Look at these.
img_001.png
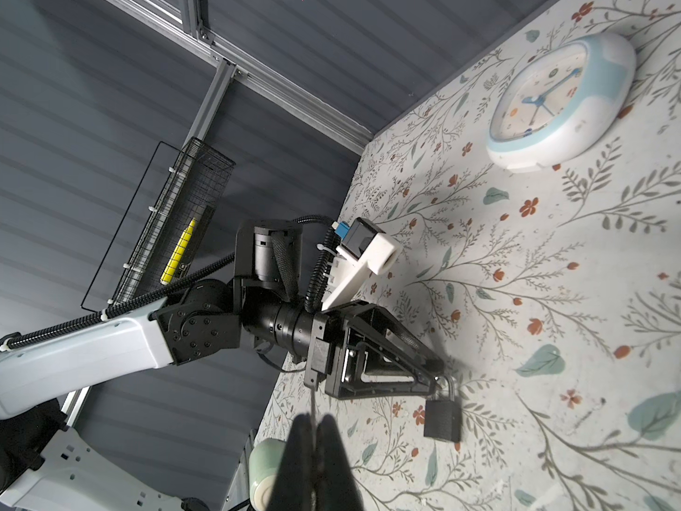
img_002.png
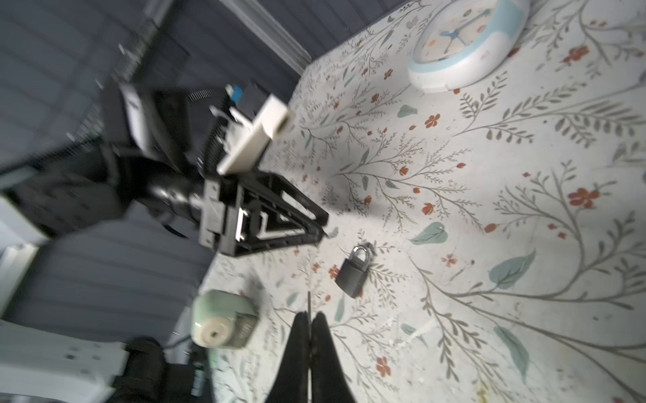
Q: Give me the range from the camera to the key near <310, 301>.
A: 28.1 centimetres
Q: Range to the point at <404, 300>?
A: 20.1 centimetres
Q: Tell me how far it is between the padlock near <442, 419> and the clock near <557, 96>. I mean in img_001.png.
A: 25.7 centimetres
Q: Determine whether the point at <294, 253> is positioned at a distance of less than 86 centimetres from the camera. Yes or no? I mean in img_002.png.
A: yes
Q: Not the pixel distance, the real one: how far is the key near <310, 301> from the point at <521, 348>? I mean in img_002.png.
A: 19.7 centimetres
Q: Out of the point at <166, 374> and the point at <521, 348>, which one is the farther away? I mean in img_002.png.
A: the point at <166, 374>
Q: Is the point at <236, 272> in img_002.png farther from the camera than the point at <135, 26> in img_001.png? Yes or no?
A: no
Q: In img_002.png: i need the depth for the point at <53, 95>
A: 48.1 centimetres
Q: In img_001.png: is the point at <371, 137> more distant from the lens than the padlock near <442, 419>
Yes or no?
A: yes
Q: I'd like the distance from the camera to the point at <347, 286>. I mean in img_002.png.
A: 24.0 centimetres
